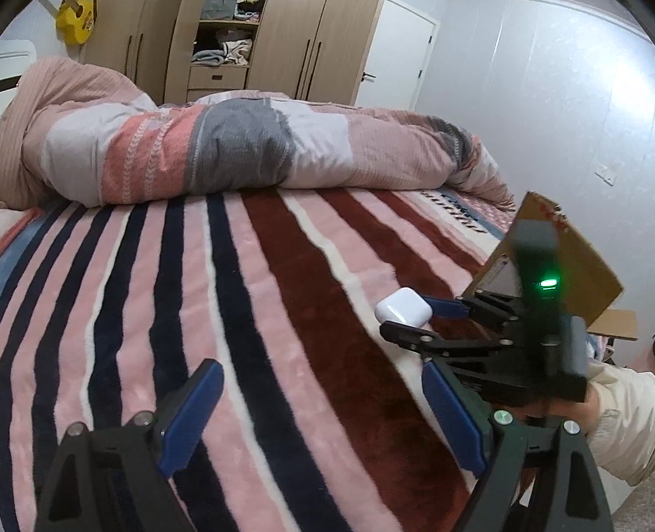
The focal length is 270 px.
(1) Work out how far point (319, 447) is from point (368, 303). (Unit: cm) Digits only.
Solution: 17.0
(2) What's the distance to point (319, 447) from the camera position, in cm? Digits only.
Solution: 17.0
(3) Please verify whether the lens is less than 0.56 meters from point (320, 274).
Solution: yes
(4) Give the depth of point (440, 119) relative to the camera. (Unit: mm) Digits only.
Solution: 726
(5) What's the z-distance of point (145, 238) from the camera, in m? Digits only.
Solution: 0.324
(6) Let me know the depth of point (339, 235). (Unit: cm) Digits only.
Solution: 40.4
